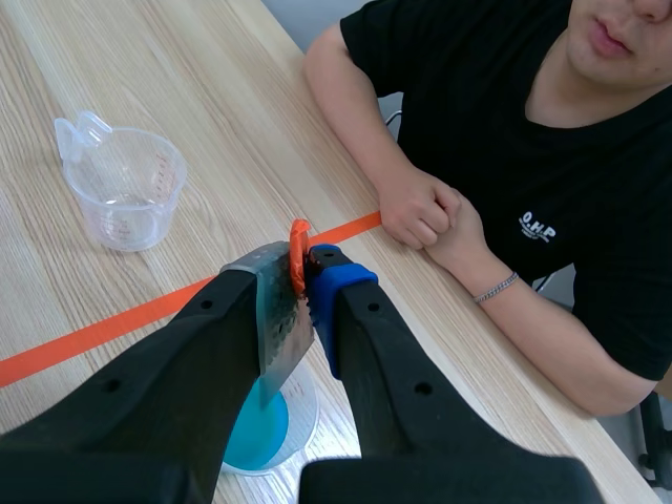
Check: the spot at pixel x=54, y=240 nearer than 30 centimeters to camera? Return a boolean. false
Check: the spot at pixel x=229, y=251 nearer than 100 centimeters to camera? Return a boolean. true
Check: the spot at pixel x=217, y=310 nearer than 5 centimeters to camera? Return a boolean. false
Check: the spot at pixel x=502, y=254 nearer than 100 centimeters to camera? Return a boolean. true
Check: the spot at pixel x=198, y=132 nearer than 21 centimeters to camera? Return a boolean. false
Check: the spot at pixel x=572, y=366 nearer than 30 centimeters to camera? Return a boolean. false
